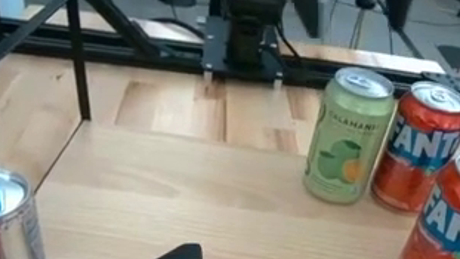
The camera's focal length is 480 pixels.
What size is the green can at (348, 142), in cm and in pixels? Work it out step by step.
Actual span ≈ 12.9 cm
Opposite edges: (333, 202), (367, 70)
Span in pixels = sqrt((367 - 333)^2 + (202 - 70)^2) = 136 px
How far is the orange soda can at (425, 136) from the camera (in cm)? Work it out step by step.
Actual span ≈ 12.7 cm
Opposite edges: (401, 209), (443, 84)
Span in pixels = sqrt((443 - 401)^2 + (209 - 84)^2) = 132 px
Distance from the camera = focal length * actual span / span in pixels = 480 * 12.7 / 132 = 46.2 cm
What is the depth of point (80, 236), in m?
0.385
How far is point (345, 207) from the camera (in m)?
0.478
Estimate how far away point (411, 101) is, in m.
0.434
